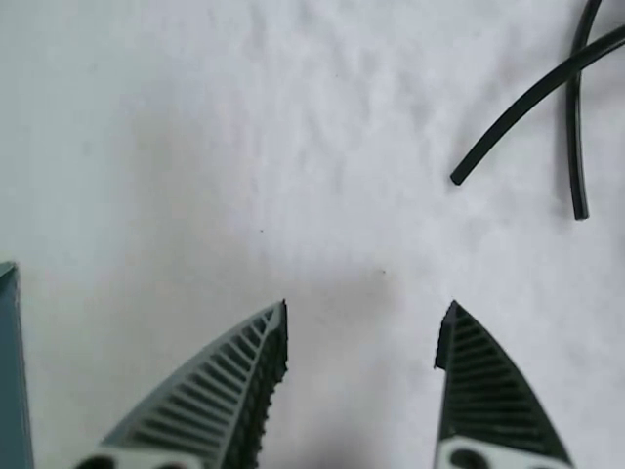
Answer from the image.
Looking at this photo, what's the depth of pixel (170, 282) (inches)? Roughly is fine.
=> Roughly 6 in from the viewpoint.
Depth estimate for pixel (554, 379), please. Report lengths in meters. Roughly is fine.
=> That's 0.13 m.
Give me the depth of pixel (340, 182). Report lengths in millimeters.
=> Its depth is about 147 mm.
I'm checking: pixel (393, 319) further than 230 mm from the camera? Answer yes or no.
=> No.
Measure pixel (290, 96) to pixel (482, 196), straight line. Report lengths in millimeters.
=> About 71 mm.
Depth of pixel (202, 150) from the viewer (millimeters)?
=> I'd say 161 mm.
